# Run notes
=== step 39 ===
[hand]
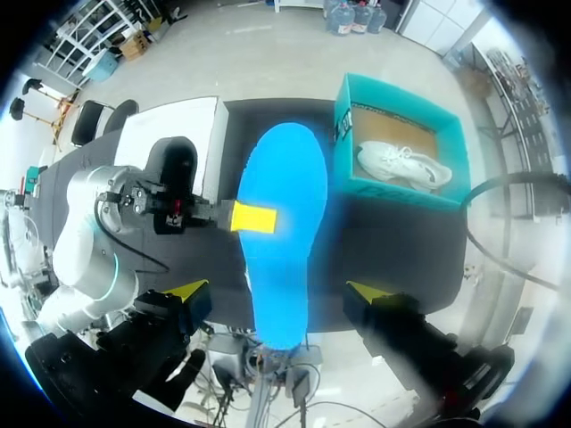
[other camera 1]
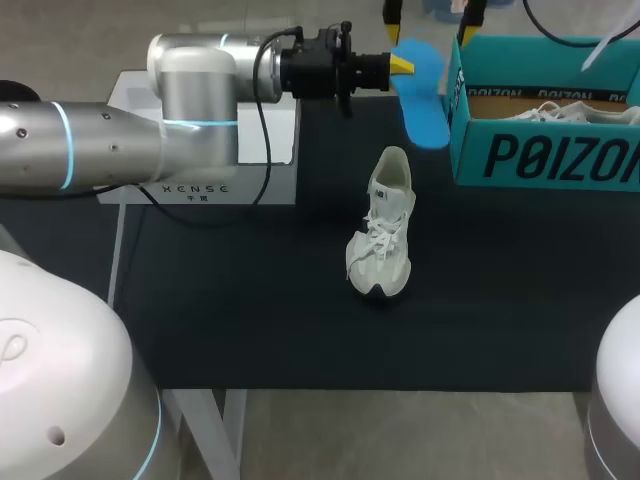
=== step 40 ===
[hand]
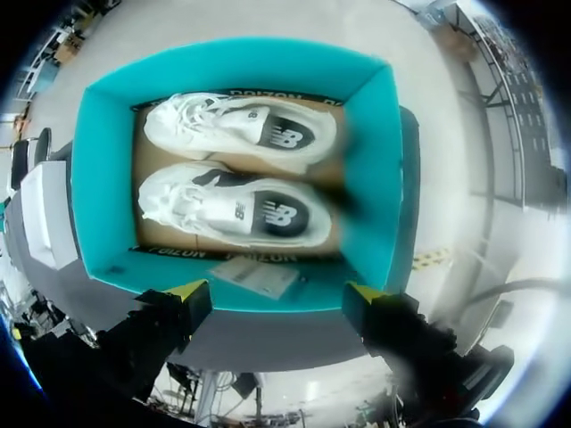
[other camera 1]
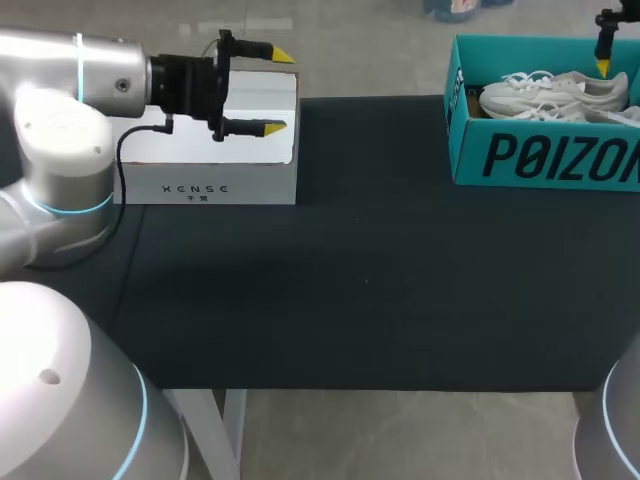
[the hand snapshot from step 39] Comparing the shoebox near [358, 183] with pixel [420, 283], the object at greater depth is pixel [420, 283].
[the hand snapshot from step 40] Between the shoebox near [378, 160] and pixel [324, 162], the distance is 11 centimeters.
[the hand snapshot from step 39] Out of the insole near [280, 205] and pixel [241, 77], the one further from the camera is pixel [241, 77].
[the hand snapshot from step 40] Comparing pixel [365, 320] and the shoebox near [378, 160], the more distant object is the shoebox near [378, 160].
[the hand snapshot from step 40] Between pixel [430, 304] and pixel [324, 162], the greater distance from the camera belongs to pixel [430, 304].
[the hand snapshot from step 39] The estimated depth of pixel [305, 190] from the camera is 18 centimeters.
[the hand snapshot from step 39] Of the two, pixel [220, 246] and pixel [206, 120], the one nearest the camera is pixel [206, 120].
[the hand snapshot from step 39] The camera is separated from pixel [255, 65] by 131 centimeters.
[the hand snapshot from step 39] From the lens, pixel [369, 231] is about 48 centimeters away.
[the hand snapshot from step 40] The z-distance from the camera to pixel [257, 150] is 20 centimeters.
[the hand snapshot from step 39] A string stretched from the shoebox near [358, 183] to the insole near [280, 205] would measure 25 centimeters.
